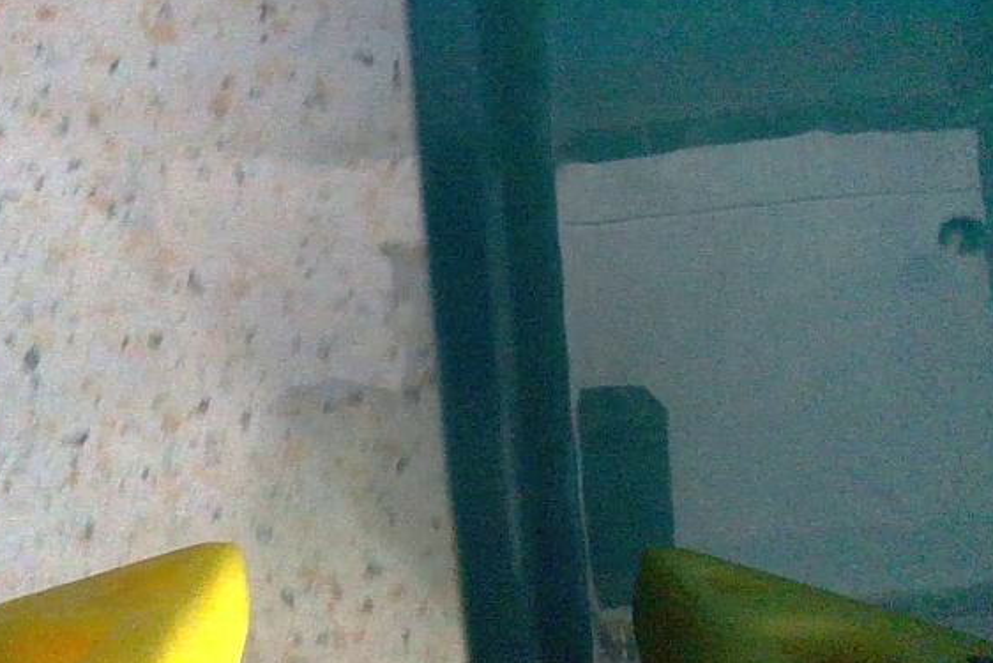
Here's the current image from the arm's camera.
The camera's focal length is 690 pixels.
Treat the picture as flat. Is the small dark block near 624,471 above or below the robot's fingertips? above
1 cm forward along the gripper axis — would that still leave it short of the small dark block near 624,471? yes
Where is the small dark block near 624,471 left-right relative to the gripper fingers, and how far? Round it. right 0.03 m
